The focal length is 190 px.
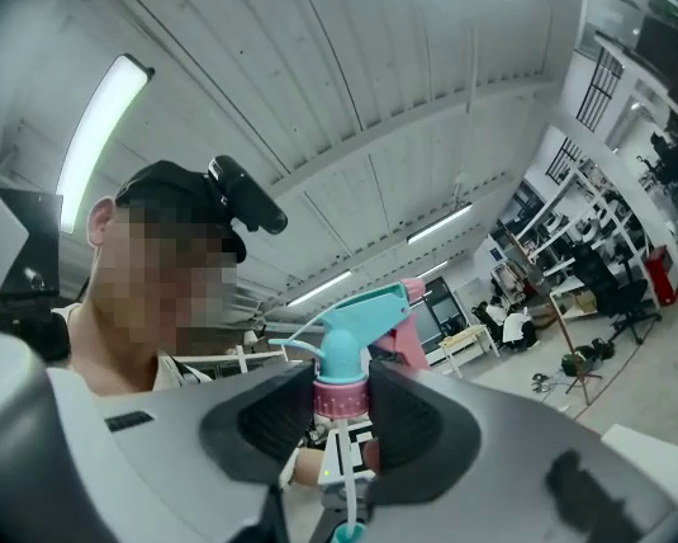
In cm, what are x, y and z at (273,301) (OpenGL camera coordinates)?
(-136.0, -61.7, -380.4)

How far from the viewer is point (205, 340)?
273.3cm

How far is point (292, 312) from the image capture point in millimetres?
4981

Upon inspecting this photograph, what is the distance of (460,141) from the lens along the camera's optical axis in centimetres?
192.0

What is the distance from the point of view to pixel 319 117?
129.4 cm

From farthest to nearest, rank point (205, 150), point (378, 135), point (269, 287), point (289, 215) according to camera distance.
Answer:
point (269, 287) > point (289, 215) > point (378, 135) > point (205, 150)

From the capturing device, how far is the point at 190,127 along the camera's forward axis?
3.164 ft

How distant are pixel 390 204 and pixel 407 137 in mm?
1028

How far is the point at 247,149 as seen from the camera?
1.31m

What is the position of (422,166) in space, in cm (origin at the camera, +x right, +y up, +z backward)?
(107.1, 134.5, -215.0)

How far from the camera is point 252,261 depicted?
257.6cm

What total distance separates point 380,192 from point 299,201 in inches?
41.70

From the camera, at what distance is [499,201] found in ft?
11.86

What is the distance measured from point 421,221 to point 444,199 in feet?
1.83

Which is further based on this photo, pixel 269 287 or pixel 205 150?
pixel 269 287

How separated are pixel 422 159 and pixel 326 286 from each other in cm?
235.1

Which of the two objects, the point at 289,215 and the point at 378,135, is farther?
the point at 289,215

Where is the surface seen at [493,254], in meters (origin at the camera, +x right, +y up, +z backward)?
(5.280, 0.579, -5.446)

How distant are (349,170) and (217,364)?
3.08 m

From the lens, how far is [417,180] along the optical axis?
7.736 ft

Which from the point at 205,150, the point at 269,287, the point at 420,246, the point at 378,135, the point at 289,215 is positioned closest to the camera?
the point at 205,150

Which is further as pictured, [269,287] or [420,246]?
[420,246]

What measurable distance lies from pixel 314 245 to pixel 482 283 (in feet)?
18.82
